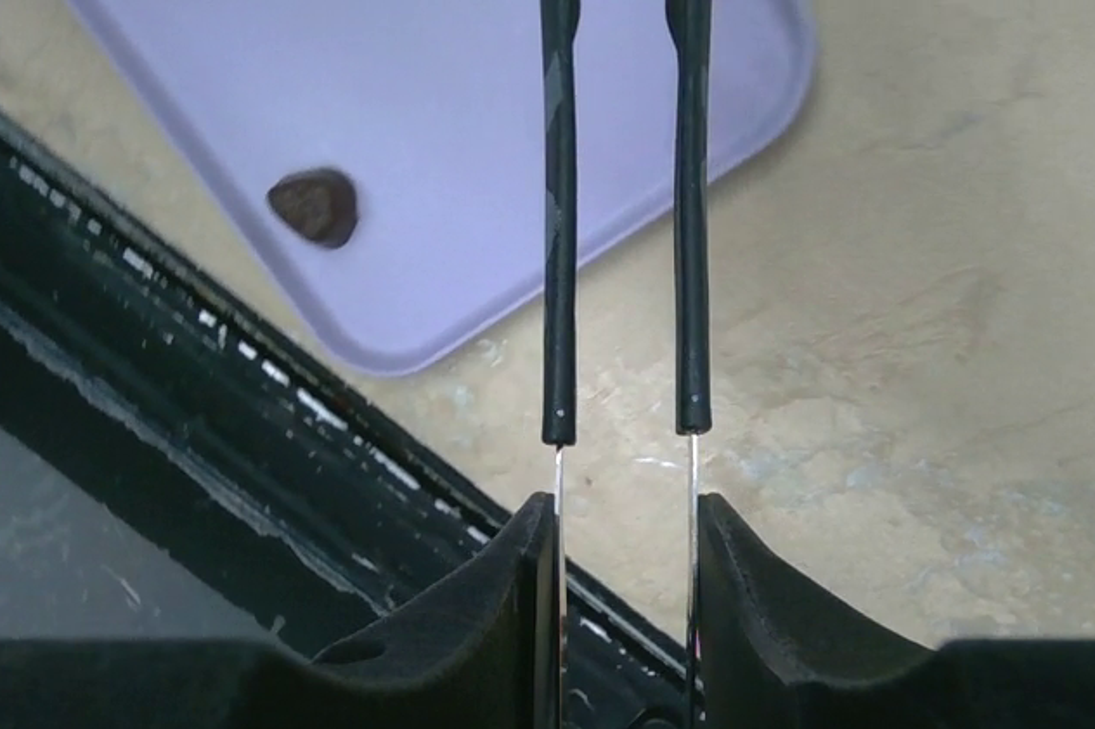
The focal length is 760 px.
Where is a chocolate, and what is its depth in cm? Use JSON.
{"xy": [312, 198], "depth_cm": 28.2}
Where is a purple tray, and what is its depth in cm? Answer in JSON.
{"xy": [385, 90], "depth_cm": 28.0}
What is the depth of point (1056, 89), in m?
0.260
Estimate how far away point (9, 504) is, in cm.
34.9
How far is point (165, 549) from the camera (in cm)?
34.8
